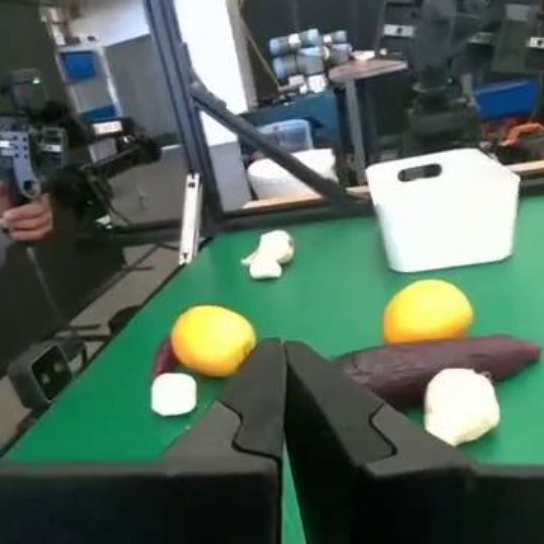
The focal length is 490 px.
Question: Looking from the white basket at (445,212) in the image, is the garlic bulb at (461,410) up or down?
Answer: down

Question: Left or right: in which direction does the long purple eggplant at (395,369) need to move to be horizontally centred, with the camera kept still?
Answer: left

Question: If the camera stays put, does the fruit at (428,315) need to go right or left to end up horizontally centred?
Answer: left

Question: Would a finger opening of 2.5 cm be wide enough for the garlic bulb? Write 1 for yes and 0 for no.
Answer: 0

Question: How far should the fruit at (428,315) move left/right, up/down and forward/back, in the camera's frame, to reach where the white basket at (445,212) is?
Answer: right by 6.5 cm, then up by 9.0 cm, then forward by 12.5 cm

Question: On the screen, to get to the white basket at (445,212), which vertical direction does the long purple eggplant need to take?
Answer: up

